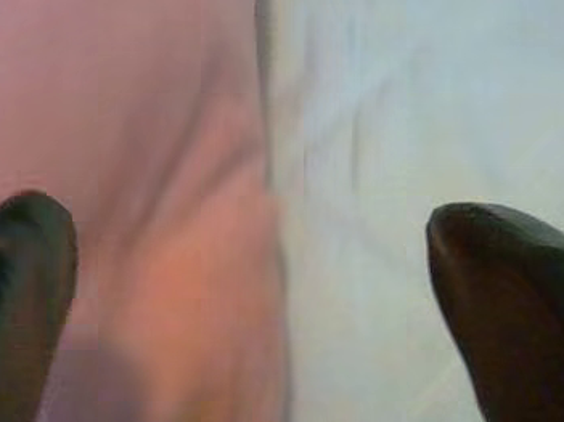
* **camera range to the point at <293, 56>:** 31.1 centimeters
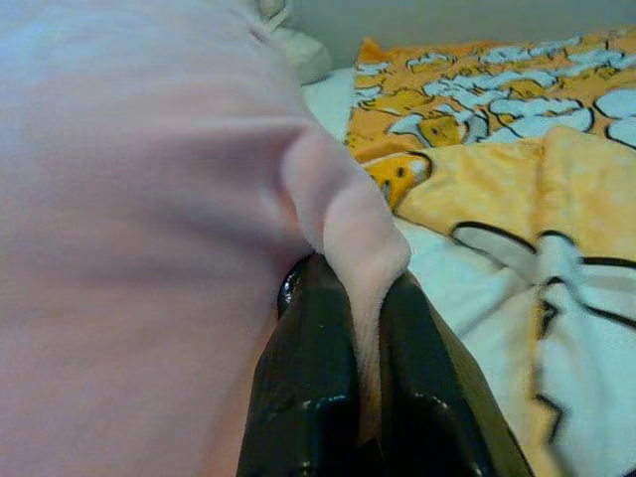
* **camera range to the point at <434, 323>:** 6.5 centimeters
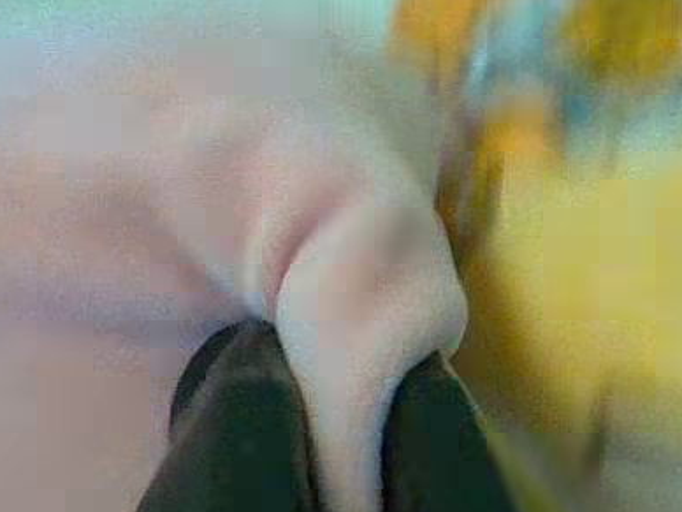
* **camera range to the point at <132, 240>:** 9.9 centimeters
